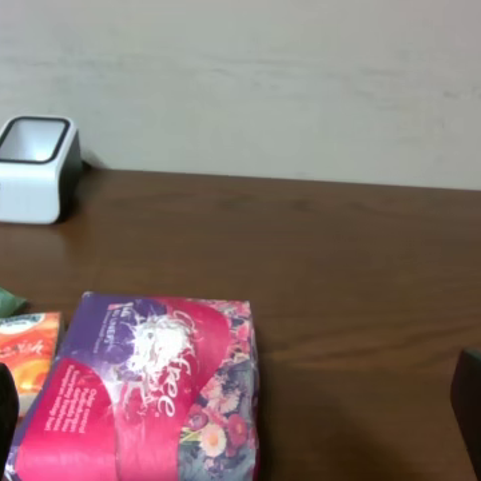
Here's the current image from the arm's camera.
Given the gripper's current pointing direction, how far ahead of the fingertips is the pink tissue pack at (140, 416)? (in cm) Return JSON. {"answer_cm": 8.5}
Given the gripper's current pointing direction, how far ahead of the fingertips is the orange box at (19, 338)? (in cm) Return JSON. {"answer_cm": 16.2}
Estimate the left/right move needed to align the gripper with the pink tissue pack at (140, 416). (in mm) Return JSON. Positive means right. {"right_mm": -42}
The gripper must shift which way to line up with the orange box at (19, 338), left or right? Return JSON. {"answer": "left"}
